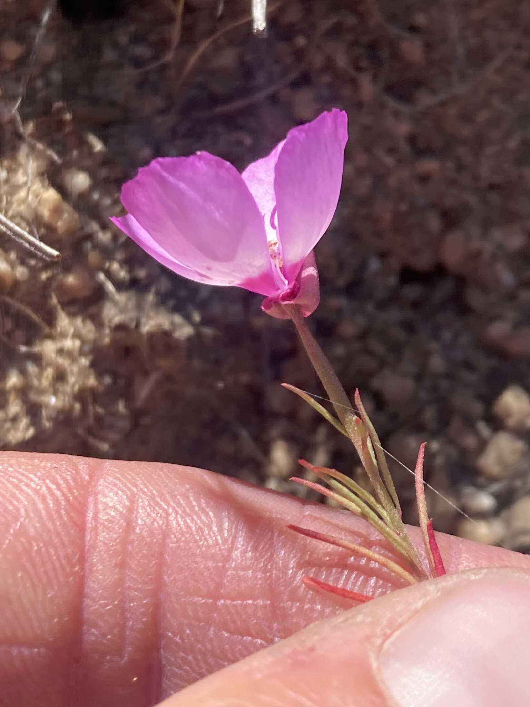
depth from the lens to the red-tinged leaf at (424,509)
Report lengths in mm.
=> About 73 millimeters.
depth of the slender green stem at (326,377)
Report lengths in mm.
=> About 72 millimeters.
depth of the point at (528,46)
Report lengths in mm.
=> About 95 millimeters.
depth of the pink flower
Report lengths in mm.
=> About 67 millimeters.
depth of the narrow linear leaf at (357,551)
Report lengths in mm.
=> About 74 millimeters.
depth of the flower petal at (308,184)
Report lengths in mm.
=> About 66 millimeters.
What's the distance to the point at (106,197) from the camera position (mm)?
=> The camera is 98 millimeters from the point at (106,197).
